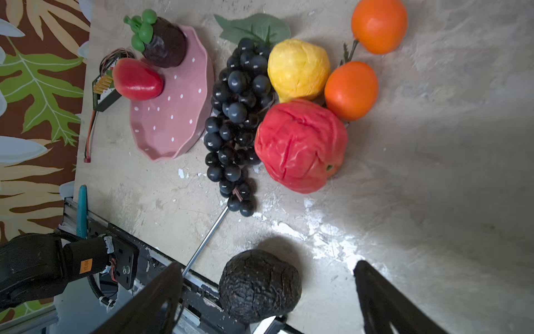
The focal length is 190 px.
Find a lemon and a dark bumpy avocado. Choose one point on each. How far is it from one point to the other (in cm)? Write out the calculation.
Lemon: at (299, 64), depth ≈ 15.3 cm
Dark bumpy avocado: at (260, 285), depth ≈ 16.1 cm
Difference in the image plane ≈ 17.6 cm
Depth difference = 16.1 - 15.3 = 0.8 cm
Total distance = sqrt(difference in the image plane^2 + depth difference^2) = sqrt(17.6^2 + 0.8^2) = 17.6 cm
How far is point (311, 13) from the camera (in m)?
0.20
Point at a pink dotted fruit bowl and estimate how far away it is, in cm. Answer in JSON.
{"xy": [167, 120], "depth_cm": 30.1}
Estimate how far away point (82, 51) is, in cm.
54.1
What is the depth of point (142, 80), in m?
0.29
